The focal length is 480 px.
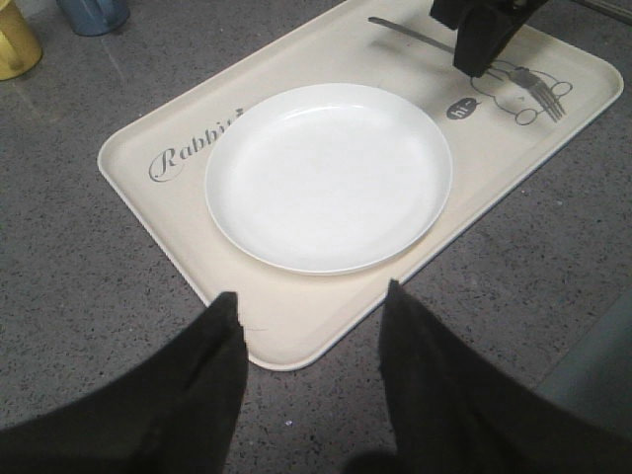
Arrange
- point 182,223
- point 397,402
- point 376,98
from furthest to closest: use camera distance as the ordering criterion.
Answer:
point 376,98 → point 182,223 → point 397,402

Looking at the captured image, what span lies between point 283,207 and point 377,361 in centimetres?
13.3

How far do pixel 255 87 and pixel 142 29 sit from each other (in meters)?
0.18

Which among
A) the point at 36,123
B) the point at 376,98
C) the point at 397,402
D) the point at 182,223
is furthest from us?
the point at 36,123

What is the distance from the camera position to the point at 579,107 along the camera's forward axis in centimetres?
39.2

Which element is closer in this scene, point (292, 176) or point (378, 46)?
point (292, 176)

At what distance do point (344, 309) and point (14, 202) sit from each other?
0.29m

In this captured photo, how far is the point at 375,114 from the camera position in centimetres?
40.4

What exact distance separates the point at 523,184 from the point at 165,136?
0.29 m

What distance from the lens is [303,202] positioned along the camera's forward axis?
1.189 ft

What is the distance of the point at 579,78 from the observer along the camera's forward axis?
1.346 feet

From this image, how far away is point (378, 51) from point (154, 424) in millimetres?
444

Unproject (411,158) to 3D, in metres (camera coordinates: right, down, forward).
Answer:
(0.073, -0.044, 0.375)

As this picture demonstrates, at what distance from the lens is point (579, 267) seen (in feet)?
1.03

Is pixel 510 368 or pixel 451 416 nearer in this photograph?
pixel 451 416

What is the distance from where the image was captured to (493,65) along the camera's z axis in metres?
0.43

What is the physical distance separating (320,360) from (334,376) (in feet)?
0.04

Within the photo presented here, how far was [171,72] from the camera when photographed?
481 mm

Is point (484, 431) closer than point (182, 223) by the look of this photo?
Yes

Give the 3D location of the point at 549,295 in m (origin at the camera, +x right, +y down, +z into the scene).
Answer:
(0.145, 0.050, 0.304)

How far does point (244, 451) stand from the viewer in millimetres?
270

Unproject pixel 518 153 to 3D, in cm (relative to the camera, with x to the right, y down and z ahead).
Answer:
(15.4, -4.7, 37.2)

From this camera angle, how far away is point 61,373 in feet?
1.01
